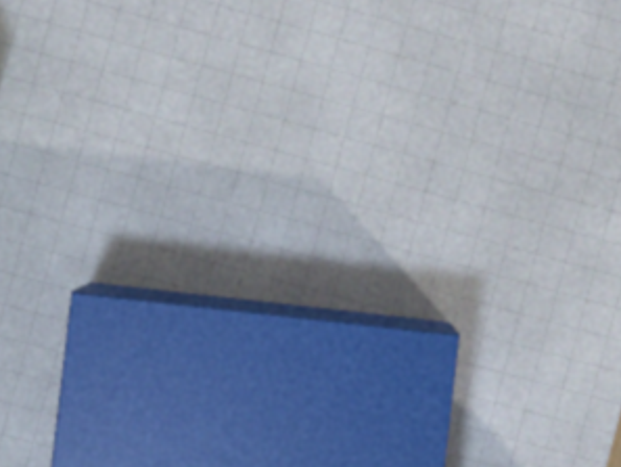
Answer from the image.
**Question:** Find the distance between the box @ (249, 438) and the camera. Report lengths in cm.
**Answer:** about 32.8 cm

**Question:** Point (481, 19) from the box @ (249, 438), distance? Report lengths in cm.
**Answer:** about 15.9 cm

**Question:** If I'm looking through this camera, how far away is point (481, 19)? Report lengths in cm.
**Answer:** about 34.9 cm

